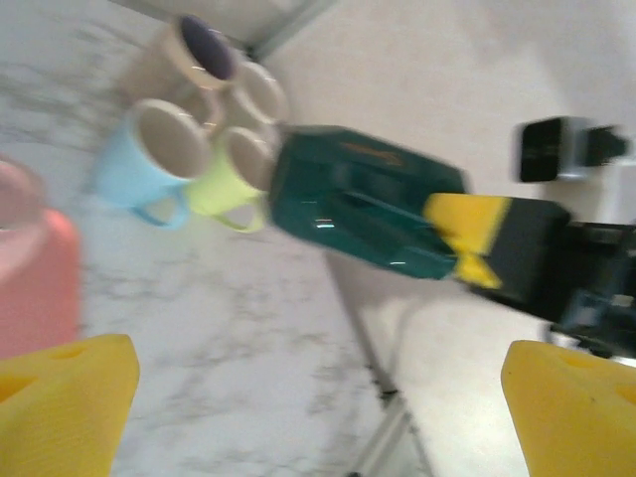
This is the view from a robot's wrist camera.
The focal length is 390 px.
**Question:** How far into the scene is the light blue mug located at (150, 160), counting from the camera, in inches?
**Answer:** 13.2in.

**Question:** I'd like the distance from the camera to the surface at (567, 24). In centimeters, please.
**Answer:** 53.0cm.

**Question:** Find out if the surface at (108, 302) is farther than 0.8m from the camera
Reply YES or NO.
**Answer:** NO.

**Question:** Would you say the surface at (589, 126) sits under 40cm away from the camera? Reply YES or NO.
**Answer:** YES.

